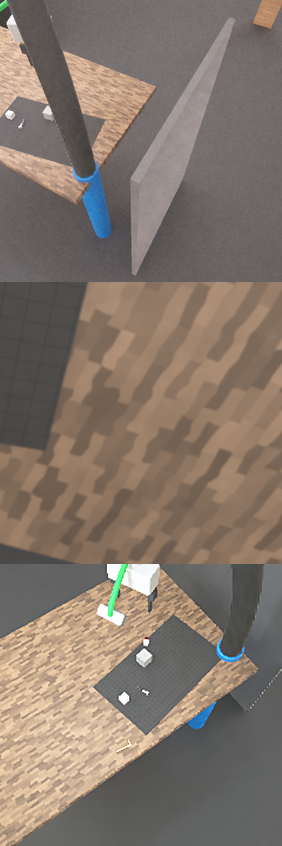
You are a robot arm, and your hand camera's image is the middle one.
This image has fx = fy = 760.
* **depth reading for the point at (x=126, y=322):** 40.6 centimeters
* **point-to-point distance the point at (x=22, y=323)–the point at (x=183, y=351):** 8.9 centimeters
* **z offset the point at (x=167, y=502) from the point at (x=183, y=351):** 7.9 centimeters
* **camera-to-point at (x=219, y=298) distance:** 40.0 centimeters
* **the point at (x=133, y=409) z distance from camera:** 44.6 centimeters
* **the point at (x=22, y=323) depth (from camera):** 40.2 centimeters
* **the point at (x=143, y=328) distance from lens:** 40.9 centimeters
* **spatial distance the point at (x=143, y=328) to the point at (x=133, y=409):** 5.7 centimeters
